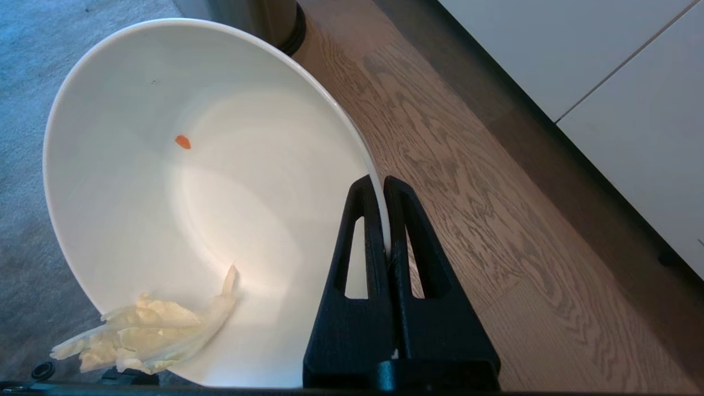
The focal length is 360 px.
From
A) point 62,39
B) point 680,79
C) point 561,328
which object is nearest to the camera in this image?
point 680,79

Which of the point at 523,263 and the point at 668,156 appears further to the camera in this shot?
the point at 523,263

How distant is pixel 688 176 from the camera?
54.1cm

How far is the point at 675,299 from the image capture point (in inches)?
28.58

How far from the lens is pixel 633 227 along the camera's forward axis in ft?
2.51

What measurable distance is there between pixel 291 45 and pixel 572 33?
56.8 centimetres

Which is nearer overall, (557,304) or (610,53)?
(610,53)

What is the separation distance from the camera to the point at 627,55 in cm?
51.7

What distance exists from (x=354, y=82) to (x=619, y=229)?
667 millimetres

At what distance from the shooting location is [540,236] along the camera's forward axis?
744 mm

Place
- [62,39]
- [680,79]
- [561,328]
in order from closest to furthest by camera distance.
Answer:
[680,79]
[561,328]
[62,39]

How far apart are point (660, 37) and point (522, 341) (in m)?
0.54

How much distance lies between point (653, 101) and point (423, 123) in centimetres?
40.5

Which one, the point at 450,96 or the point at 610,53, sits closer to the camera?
the point at 610,53

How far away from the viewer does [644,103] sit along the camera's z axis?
53.6cm

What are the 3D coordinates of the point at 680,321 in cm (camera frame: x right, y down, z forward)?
(66.2, 24.8, 71.4)

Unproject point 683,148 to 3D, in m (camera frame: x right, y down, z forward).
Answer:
(0.489, -0.073, 0.524)

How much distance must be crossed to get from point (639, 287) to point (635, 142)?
338mm

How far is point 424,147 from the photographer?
792 mm

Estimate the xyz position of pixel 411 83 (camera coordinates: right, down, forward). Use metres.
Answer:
(0.140, -0.270, 0.843)

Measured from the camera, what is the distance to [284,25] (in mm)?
791

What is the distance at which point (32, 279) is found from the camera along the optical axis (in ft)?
2.18

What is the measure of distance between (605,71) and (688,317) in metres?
0.55
